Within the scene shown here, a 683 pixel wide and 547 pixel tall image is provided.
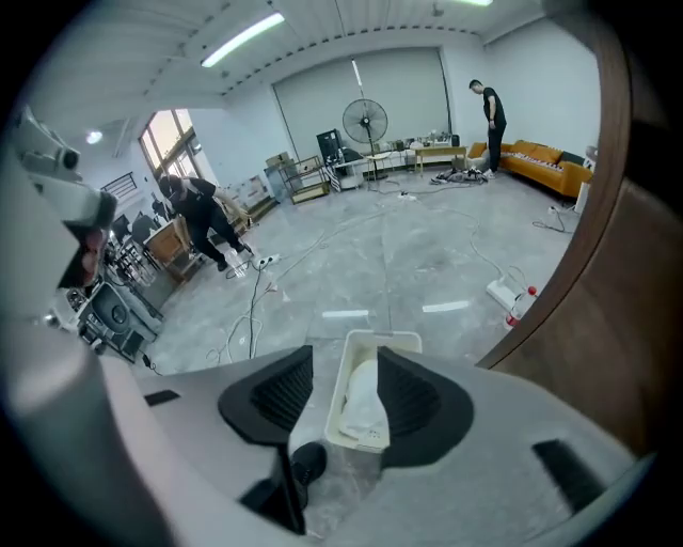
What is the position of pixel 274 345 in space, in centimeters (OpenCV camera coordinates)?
(-35.8, 40.8, 75.7)

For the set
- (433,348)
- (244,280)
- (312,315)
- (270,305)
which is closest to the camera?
(433,348)

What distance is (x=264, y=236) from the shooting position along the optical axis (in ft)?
6.531

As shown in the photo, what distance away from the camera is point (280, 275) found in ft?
3.999

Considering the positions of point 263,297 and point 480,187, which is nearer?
point 263,297

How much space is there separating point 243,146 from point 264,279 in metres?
3.935

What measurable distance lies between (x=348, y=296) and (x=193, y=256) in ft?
7.945

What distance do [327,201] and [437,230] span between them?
70.17 inches

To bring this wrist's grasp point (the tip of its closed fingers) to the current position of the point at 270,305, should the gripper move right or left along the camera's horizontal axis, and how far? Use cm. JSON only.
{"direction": "left", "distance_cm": 47.2}

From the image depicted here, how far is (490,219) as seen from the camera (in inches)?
42.28

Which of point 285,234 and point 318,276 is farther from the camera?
point 285,234

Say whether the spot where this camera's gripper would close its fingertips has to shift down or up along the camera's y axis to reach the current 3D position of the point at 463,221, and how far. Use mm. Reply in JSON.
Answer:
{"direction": "up", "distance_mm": 441}

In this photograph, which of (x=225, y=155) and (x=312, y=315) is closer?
(x=312, y=315)

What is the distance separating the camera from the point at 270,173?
2935 millimetres

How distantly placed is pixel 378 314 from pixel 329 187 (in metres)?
2.887

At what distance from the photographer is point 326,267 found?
3.758ft

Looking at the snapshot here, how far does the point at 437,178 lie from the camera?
78.86 inches

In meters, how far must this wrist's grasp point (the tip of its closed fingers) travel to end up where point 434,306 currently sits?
0.758

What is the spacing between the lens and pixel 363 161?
227.3 cm

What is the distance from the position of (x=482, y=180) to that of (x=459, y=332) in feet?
8.308

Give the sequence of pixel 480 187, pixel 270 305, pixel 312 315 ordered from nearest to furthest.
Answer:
pixel 312 315 < pixel 270 305 < pixel 480 187

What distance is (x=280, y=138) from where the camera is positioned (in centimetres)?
291.7

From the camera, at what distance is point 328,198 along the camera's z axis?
2570 millimetres

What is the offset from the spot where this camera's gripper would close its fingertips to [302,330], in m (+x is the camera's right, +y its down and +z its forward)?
(-0.204, 0.275, 0.685)

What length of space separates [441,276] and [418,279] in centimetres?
13.1

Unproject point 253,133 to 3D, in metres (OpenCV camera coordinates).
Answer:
(-2.089, -3.142, 2.797)

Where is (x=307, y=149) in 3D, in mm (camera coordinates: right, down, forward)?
(-821, -2768, 3205)
